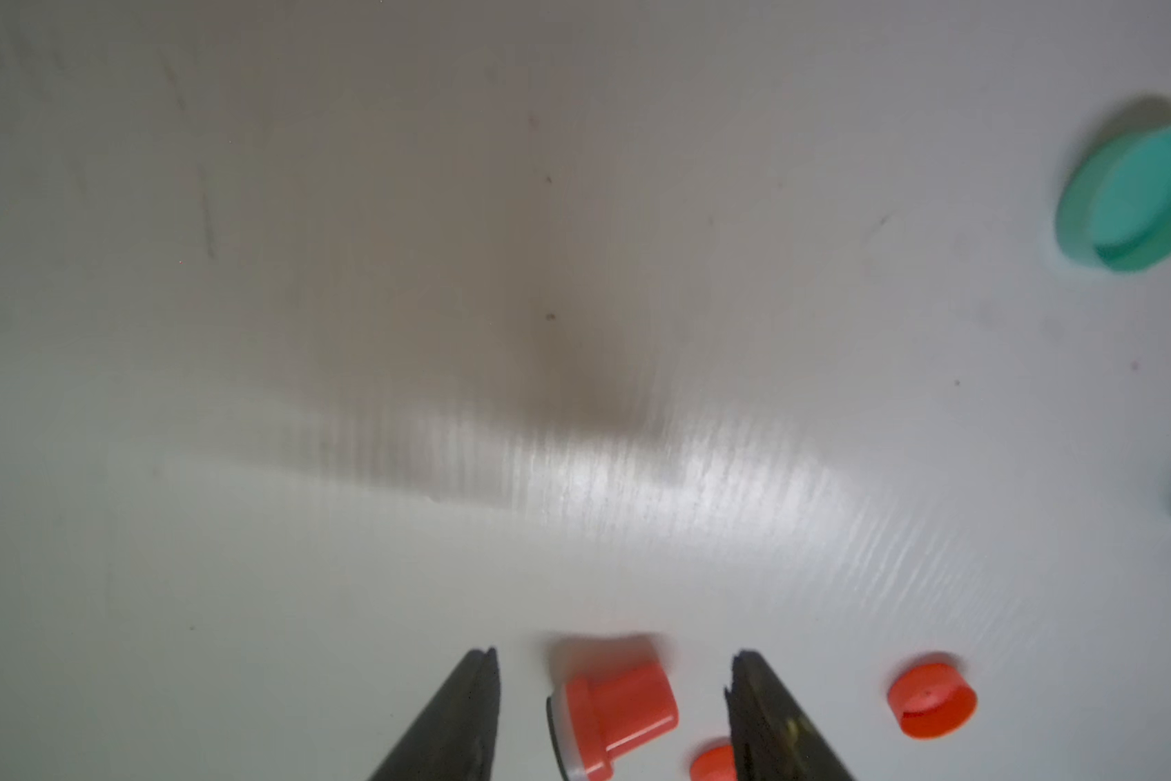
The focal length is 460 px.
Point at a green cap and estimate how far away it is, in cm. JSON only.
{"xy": [1134, 205], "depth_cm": 9.9}
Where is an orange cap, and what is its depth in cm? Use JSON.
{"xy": [931, 697], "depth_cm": 16.0}
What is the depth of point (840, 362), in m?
0.112
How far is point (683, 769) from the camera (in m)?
0.171
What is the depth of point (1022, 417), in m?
0.121
